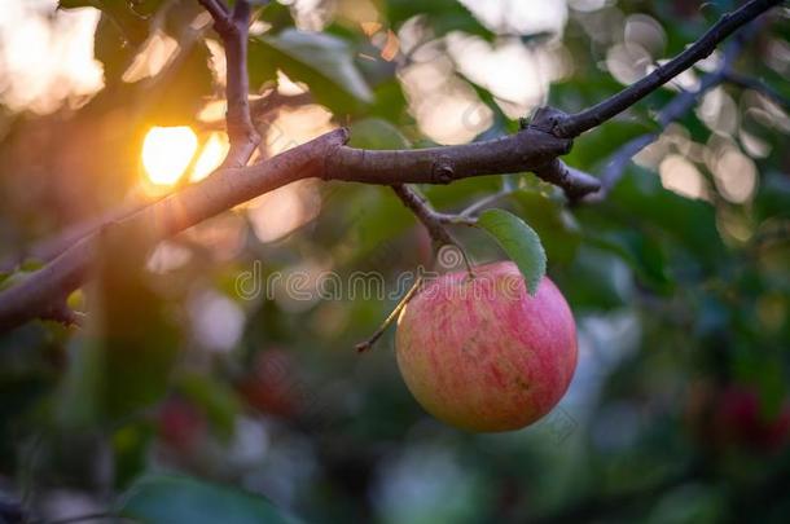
[request] I'd like to know the distance between the apple @ x=487, y=348 and the spot at x=421, y=161. Reply in plain English.
[reply] Best guess: 10.5 cm.
[request] depth of the apple @ x=487, y=348
Reply in plain English.
[reply] It's about 49.6 cm away.
[request] At what distance from the camera does the green leaf @ x=312, y=64 appear? Reply in plain English.
[reply] It's 55.2 cm away.
[request] what depth is the spot at x=598, y=144 at
Reply in plain English.
[reply] It's about 58.7 cm away.
[request] Roughly how far is the spot at x=598, y=144 from the green leaf @ x=312, y=64 in the actual scene? Reply in plain English.
[reply] My estimate is 14.3 cm.
[request] i need the depth for the spot at x=289, y=170
Reply in plain English.
[reply] I'd estimate 43.0 cm.
